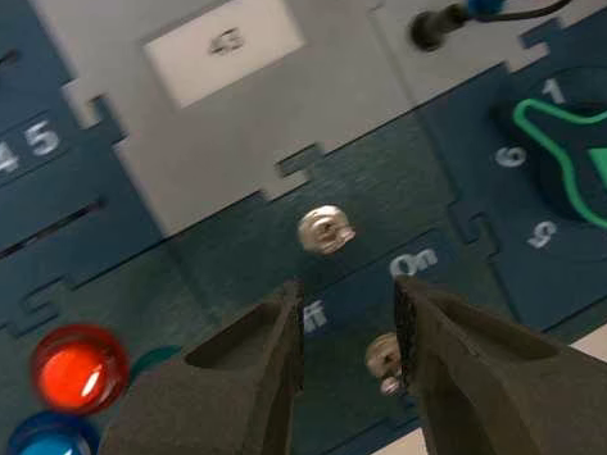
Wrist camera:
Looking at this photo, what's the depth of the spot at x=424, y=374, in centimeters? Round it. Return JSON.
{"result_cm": 12}
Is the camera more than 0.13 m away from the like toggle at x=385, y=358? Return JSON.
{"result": true}
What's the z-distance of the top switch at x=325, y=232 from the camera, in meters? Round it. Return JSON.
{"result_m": 0.20}
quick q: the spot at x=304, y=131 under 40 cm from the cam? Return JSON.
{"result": true}
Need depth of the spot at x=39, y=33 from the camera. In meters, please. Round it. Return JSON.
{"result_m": 0.18}
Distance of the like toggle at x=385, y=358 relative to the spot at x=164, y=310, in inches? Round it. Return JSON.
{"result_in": 3}
